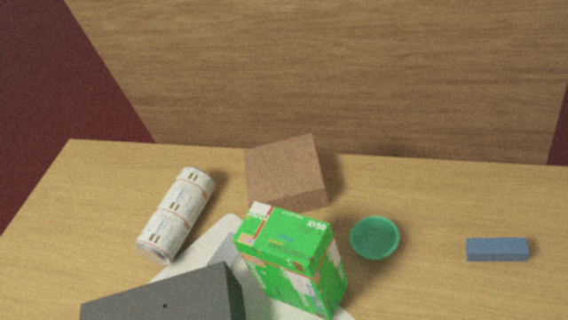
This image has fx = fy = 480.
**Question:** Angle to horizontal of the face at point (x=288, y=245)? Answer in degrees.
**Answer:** 0 deg

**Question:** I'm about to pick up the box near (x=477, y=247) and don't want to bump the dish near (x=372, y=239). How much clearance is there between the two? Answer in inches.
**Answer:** 2.9 inches

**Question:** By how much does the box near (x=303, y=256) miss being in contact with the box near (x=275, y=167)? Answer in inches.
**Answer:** 2.5 inches

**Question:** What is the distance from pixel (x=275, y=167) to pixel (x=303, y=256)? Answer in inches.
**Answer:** 8.5 inches

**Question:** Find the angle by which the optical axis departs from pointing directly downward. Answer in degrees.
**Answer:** 43 deg

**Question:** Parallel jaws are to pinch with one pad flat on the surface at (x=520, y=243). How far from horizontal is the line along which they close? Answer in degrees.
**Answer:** 90 deg

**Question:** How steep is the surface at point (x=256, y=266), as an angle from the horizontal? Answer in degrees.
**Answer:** 90 deg

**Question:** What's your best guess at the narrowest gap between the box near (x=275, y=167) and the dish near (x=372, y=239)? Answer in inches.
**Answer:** 2.1 inches

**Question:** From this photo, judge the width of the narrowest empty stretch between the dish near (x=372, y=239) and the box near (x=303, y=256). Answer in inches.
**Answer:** 1.3 inches

